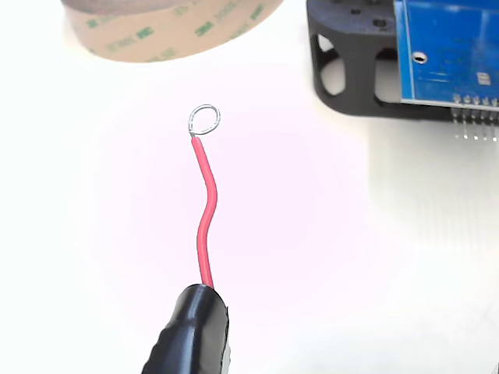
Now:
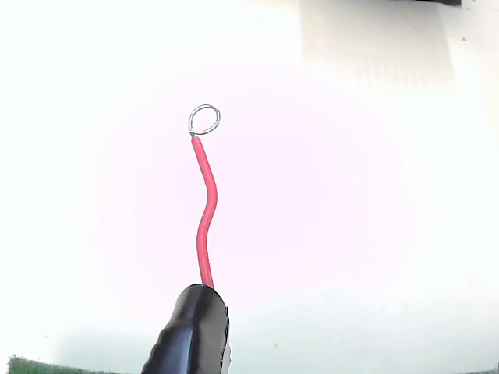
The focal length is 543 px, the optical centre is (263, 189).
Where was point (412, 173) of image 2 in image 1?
[462, 295]
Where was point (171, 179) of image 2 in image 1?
[251, 295]
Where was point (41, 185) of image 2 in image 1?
[131, 290]
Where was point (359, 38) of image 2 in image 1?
[425, 164]
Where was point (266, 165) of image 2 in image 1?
[335, 287]
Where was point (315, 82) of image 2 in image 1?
[383, 208]
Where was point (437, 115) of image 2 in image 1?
[488, 240]
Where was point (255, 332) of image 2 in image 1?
out of view
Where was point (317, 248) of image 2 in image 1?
[373, 362]
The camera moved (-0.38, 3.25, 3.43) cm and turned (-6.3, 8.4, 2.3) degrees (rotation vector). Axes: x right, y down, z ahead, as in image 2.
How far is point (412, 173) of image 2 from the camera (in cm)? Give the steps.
Same point in image 1: (462, 295)
Lens distortion: too large to triangulate
Depth by eye ≈ 25.8 cm
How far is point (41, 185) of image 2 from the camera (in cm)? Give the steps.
Same point in image 1: (131, 290)
Lens distortion: too large to triangulate
Depth by eye ≈ 26.0 cm
